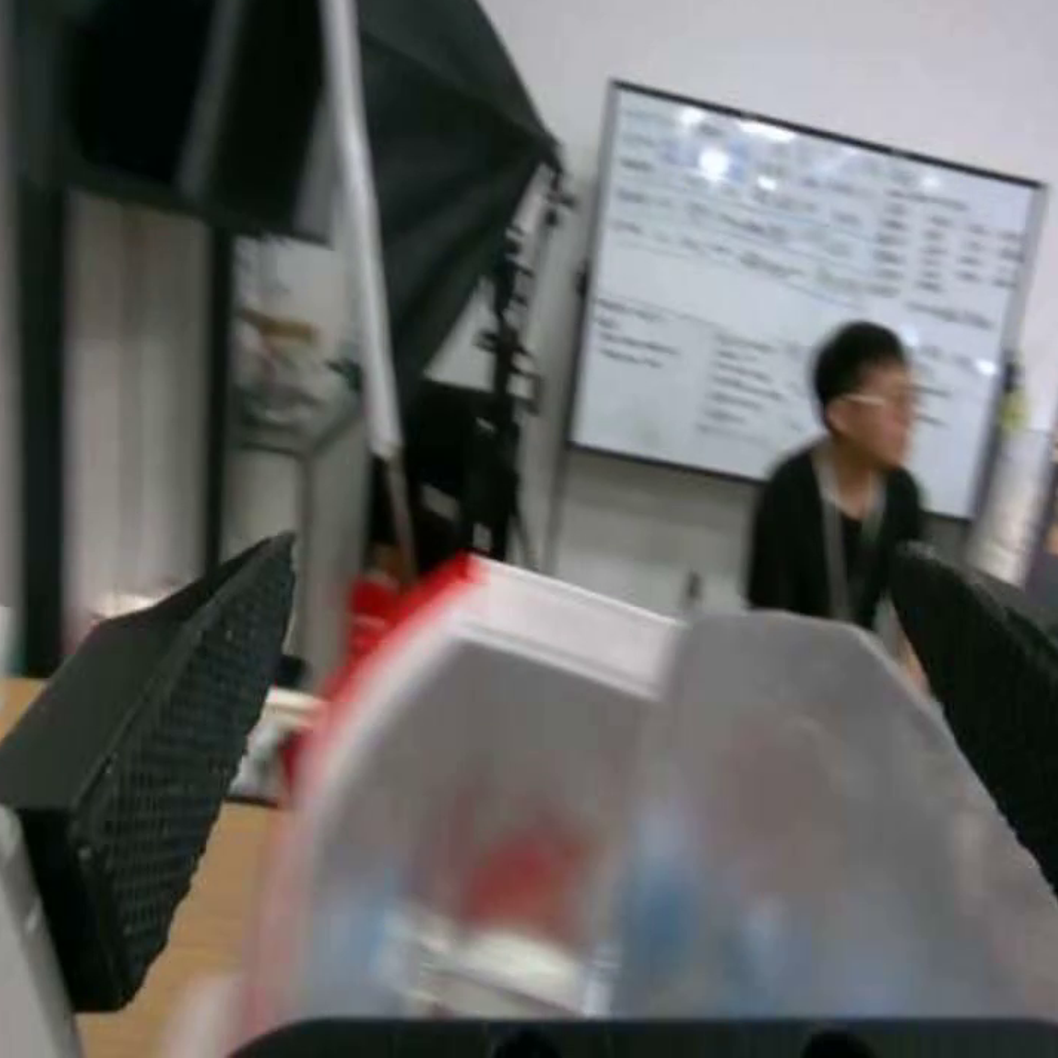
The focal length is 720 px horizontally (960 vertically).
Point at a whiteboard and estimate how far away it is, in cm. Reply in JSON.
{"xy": [751, 232], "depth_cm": 234.4}
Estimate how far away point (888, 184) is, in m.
2.342
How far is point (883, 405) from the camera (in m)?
1.562
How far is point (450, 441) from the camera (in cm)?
245.2
